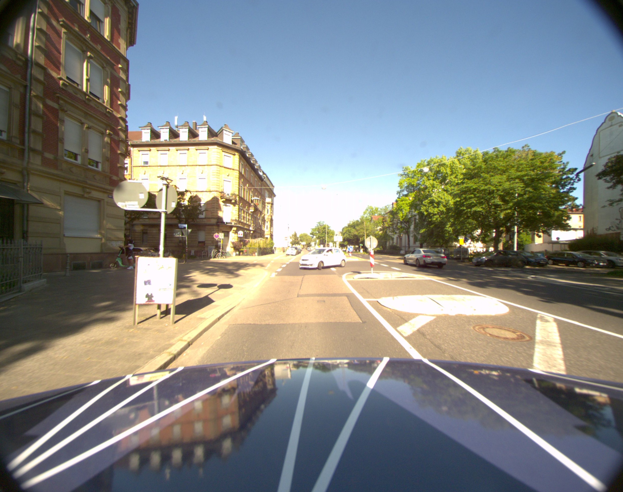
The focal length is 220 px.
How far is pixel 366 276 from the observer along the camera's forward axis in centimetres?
1077

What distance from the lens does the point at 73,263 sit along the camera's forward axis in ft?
33.2

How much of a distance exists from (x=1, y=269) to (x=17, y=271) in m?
0.70

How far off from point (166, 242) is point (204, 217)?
20.5 ft

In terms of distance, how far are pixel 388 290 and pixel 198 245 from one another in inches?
1134

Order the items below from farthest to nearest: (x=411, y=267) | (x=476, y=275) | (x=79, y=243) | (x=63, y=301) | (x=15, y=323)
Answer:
1. (x=411, y=267)
2. (x=476, y=275)
3. (x=79, y=243)
4. (x=63, y=301)
5. (x=15, y=323)

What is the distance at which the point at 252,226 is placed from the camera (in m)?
39.8

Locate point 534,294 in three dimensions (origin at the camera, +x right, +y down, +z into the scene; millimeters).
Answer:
(7961, 1654, 7844)

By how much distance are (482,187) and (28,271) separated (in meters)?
29.4

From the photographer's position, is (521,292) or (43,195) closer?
(521,292)

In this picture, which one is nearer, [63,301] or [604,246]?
[63,301]

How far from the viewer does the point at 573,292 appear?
27.8ft

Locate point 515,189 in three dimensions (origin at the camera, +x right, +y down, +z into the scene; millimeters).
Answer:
(17135, -4965, 18488)

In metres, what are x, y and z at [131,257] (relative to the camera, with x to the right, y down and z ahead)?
(-9.91, 0.51, 11.96)

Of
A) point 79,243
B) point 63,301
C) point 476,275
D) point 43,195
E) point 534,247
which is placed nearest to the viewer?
point 63,301

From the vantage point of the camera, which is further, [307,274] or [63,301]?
[307,274]

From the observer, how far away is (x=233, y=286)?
9100mm

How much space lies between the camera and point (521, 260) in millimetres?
18161

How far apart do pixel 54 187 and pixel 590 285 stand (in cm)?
2510

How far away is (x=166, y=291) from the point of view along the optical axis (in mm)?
4054

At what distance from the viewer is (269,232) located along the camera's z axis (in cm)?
5048

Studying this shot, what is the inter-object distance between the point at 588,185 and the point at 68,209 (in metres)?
62.7

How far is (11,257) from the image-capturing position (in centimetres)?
538
